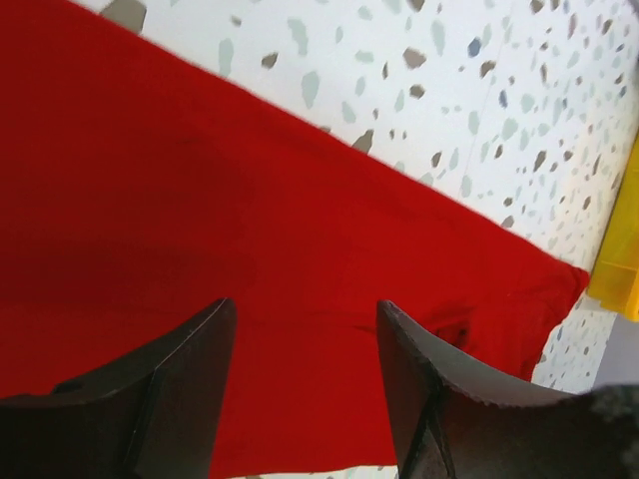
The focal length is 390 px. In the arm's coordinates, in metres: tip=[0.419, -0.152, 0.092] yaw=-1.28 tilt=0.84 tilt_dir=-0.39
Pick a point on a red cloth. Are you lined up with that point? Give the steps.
Red cloth: at (163, 194)
Where the gripper would land if it went straight down: (230, 263)
Gap right in the picture ~ -0.031 m
Gap up in the picture ~ 0.039 m
Picture right, in the arm's axes = (cos(yaw), sin(yaw)) = (cos(-1.28), sin(-1.28)) = (0.287, -0.958)
Picture up, in the arm's axes = (-sin(yaw), cos(yaw)) = (0.958, 0.287)
Move = gap right * picture right + gap up * picture up = -0.031 * (0.287, -0.958) + 0.039 * (0.958, 0.287) = (0.028, 0.041) m
Goal = tip + move = (0.419, -0.152) + (0.028, 0.041) = (0.447, -0.111) m
Length of the move = sqrt(0.028**2 + 0.041**2) = 0.050 m
Lined up (within 0.02 m)? 0.050 >= 0.02, so no
